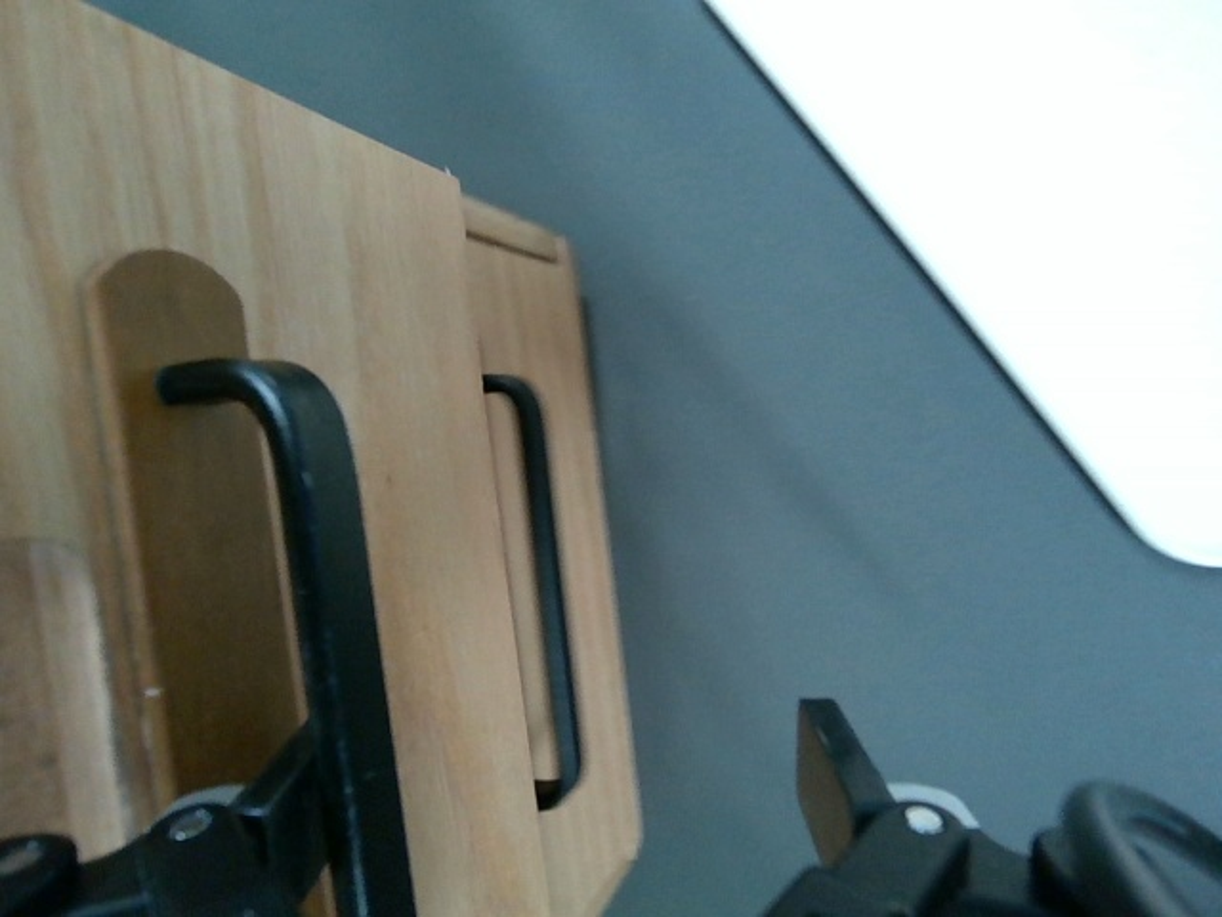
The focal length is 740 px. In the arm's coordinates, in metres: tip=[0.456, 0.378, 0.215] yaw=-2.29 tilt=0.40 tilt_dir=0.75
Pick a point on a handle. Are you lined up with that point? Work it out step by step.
Handle: at (566, 711)
Spot straight below the gripper: (782, 523)
Gap right in the picture ≈ -0.062 m
Gap up in the picture ≈ -0.057 m
Picture right, in the arm's axes = (cos(yaw), sin(yaw)) = (cos(-2.29), sin(-2.29)) = (-0.659, -0.752)
Picture up, in the arm's axes = (-sin(yaw), cos(yaw)) = (0.752, -0.659)
Move = gap right × picture right + gap up × picture up = -0.062 × (-0.659, -0.752) + (-0.057) × (0.752, -0.659) = (-0.002, 0.084) m
New position = tip + move = (0.456, 0.378) + (-0.002, 0.084) = (0.454, 0.462) m
Distance to move = √((-0.002)² + 0.084²) = 0.084 m
Lined up (within 0.02 m)? 0.084 ≥ 0.02, so no
